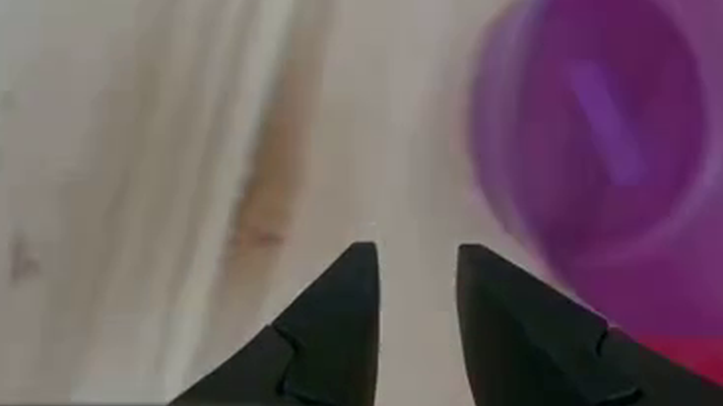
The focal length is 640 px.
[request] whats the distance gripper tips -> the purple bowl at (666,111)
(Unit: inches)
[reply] Approximately 6.1 in.
